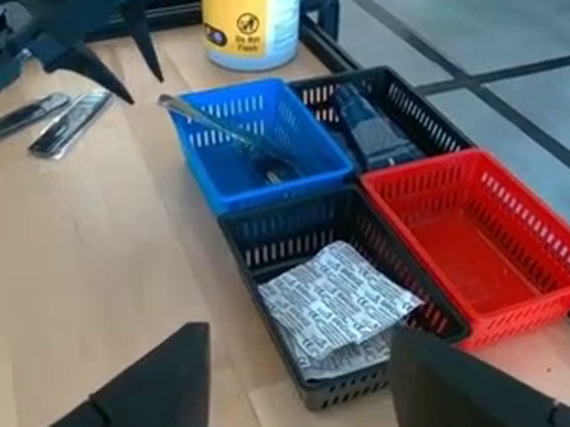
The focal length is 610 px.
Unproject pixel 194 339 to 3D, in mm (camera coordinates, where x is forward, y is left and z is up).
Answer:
(94, 14, -20)

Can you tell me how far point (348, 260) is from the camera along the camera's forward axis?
441 millimetres

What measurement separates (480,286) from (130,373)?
0.418 metres

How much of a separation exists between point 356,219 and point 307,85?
0.170 metres

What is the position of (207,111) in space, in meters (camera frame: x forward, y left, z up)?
(0.554, 0.070, 0.091)

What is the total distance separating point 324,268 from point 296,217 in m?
0.045

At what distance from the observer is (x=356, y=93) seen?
56.5cm

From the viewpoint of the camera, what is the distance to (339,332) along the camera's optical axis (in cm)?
38.8

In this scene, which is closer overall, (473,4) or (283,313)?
(283,313)

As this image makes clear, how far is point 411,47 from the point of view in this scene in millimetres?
2599

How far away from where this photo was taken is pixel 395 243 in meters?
0.427

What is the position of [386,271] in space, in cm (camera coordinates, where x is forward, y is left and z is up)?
(43.5, -7.1, -4.2)

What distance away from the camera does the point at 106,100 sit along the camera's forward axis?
2.112 feet

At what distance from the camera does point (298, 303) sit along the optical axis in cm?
41.7

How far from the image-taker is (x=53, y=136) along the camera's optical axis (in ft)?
1.938

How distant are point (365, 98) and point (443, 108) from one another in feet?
5.731

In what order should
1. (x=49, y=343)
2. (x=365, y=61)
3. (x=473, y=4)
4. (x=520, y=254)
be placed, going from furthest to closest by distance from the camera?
1. (x=473, y=4)
2. (x=365, y=61)
3. (x=520, y=254)
4. (x=49, y=343)

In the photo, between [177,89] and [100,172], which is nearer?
[100,172]

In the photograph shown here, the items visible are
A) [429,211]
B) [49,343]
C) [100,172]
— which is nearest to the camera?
[49,343]

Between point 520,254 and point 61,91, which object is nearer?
point 520,254

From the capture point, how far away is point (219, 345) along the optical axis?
41.4 centimetres

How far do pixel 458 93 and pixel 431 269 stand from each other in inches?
80.91
